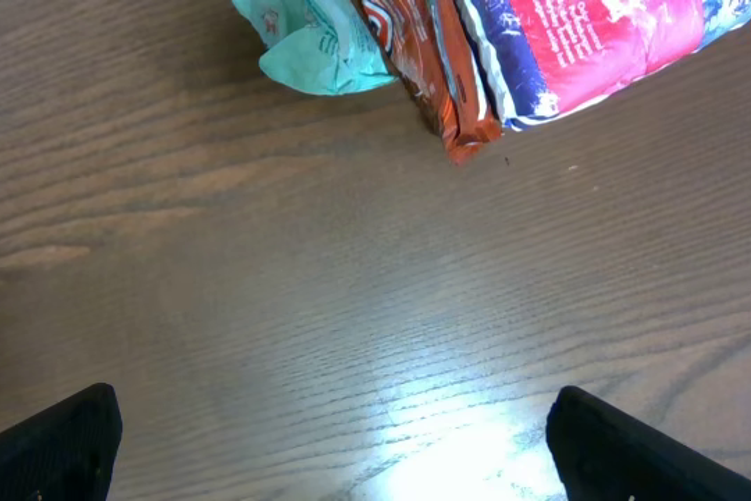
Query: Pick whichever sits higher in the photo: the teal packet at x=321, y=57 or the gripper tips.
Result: the teal packet at x=321, y=57
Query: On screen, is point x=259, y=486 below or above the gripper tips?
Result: below
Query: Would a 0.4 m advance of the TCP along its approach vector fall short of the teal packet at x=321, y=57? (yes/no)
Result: no
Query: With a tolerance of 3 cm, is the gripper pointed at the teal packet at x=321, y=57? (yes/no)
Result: no
